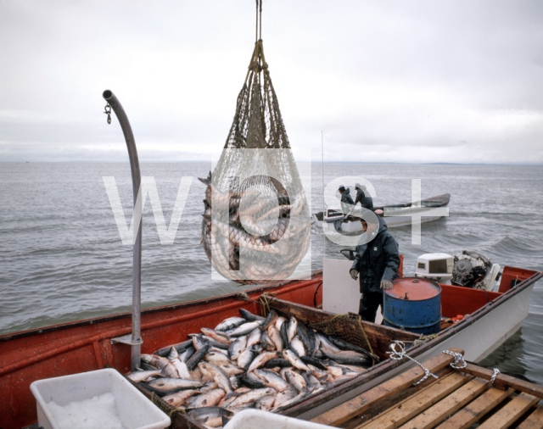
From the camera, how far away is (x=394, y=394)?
3.64 m

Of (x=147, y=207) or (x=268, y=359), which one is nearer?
(x=268, y=359)

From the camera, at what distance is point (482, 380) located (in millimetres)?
4055

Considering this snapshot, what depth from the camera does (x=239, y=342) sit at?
5.07 meters

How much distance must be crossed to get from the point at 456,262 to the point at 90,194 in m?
41.7

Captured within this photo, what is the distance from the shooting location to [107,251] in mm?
17188

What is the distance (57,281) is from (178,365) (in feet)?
33.1

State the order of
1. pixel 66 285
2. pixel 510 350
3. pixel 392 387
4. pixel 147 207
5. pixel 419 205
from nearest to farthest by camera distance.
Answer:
pixel 392 387 → pixel 510 350 → pixel 66 285 → pixel 419 205 → pixel 147 207

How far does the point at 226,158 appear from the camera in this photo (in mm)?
4422

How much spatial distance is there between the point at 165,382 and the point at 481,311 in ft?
14.4

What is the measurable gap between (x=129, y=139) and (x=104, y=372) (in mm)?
2013

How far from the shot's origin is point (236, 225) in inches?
159

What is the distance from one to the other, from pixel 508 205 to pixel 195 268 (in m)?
38.3

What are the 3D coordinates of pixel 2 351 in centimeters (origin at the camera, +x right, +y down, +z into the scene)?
(-281, 143, 421)

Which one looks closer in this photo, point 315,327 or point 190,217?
point 315,327

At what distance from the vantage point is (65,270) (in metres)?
14.1

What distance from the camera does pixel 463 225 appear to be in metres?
27.3

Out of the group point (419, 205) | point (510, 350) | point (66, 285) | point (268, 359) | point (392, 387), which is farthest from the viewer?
point (419, 205)

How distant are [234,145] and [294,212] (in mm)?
993

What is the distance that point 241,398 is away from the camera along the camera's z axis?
13.1 ft

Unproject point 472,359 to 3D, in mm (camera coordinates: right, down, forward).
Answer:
(3192, 2315, 6430)

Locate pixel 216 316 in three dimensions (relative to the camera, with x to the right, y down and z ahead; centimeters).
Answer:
(-79, 149, 587)

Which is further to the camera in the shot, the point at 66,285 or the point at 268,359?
the point at 66,285
